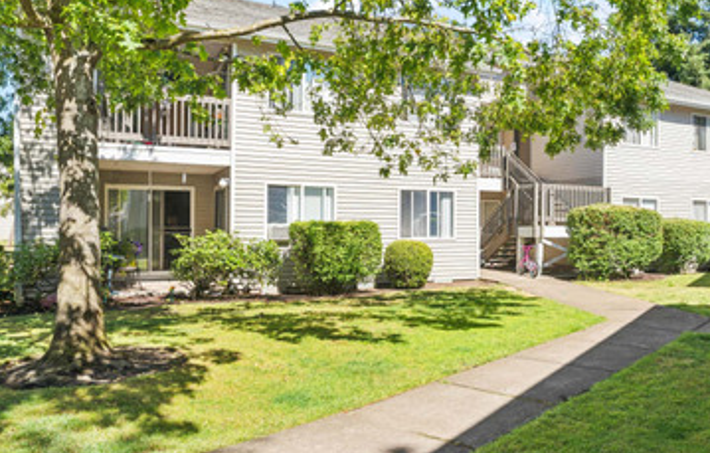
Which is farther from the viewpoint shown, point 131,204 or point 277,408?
point 131,204

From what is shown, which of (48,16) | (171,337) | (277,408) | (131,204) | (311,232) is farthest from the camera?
(131,204)

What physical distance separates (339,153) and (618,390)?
11266mm

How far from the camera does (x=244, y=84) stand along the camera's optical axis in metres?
9.01

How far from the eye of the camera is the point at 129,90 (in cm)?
1027

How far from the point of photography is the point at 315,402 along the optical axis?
5.95 m

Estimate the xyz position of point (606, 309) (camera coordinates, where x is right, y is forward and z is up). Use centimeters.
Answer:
(481, 1155, -159)

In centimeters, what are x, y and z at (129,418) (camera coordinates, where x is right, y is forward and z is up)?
(-184, 575, -160)

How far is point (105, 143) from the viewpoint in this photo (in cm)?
1378

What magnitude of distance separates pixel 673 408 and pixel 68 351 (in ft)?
20.5

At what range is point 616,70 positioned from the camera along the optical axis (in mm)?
9257

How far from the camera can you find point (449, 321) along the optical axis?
10.6m

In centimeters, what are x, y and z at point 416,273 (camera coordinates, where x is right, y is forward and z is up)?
(160, 1582, -118)

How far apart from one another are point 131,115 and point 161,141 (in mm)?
766

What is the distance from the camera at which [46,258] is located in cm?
1283

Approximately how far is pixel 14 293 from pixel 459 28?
31.0 ft

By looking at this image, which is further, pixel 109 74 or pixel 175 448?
pixel 109 74

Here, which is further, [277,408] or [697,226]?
[697,226]

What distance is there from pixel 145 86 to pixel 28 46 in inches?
68.0

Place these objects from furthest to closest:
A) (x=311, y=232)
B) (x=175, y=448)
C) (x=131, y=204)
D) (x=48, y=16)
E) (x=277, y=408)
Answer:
1. (x=131, y=204)
2. (x=311, y=232)
3. (x=48, y=16)
4. (x=277, y=408)
5. (x=175, y=448)

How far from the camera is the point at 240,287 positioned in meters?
14.6

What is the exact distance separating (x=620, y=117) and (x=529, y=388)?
19.8ft

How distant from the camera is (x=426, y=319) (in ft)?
35.7
